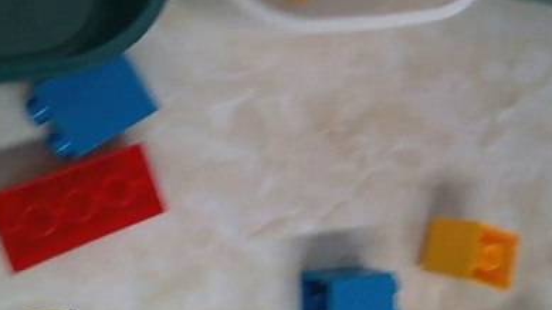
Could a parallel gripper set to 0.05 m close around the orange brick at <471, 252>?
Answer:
Yes.
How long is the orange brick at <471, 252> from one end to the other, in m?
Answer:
around 0.049 m
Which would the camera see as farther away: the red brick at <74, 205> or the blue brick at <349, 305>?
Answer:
The blue brick is deeper.
